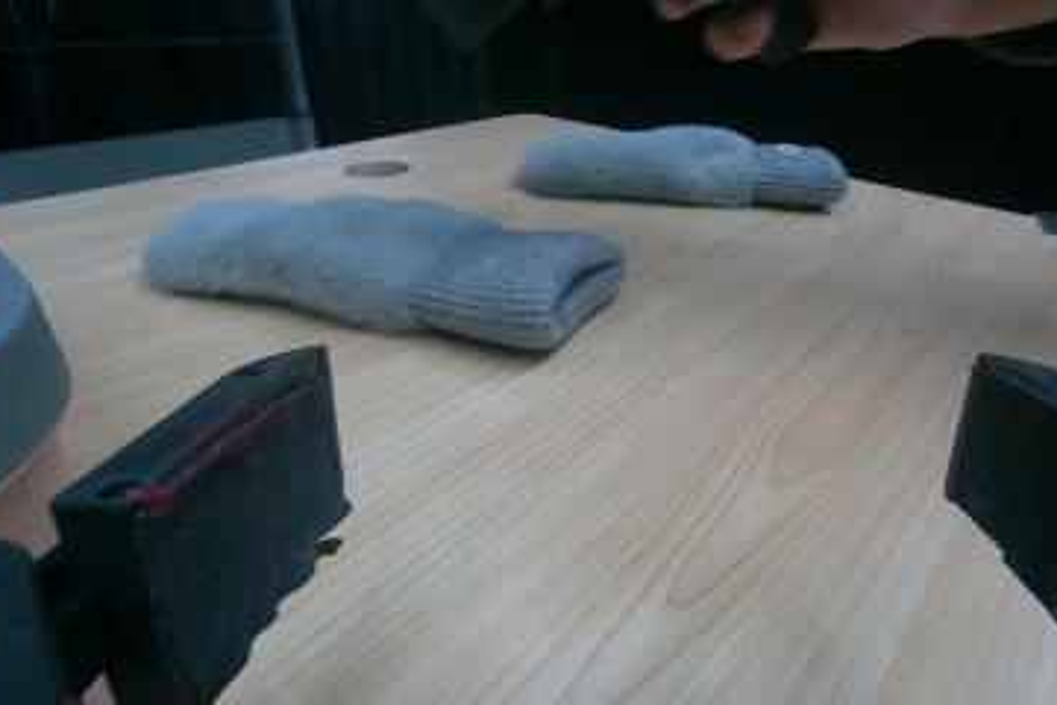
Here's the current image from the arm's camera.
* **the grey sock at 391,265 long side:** 216 mm
